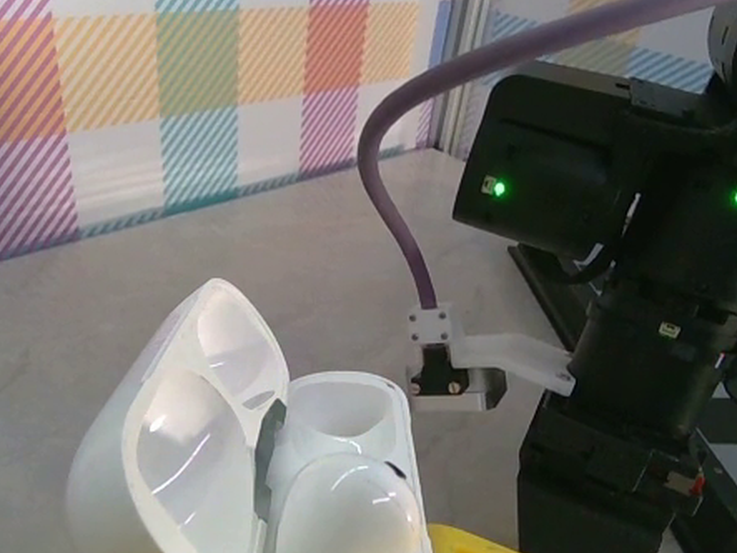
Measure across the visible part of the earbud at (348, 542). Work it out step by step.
Actual span: about 1.4 cm
Edges: (275, 533), (417, 551)
Span in pixels = sqrt((417 - 275)^2 + (551 - 533)^2) = 143 px
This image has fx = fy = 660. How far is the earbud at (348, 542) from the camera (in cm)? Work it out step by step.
Depth = focal length * actual span / span in pixels = 660 * 1.4 / 143 = 6.5 cm
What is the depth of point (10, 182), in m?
0.52
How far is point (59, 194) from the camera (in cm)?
55.1
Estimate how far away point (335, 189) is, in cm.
69.5
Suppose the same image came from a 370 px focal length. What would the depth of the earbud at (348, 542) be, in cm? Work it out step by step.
Depth = focal length * actual span / span in pixels = 370 * 1.4 / 143 = 3.6 cm
